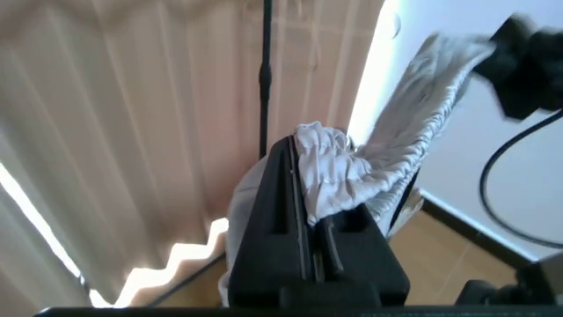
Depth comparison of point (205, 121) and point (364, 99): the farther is point (364, 99).
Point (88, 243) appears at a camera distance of 828 mm.
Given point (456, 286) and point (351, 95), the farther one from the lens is point (351, 95).
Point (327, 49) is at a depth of 1135 mm.
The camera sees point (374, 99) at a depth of 1489 mm.
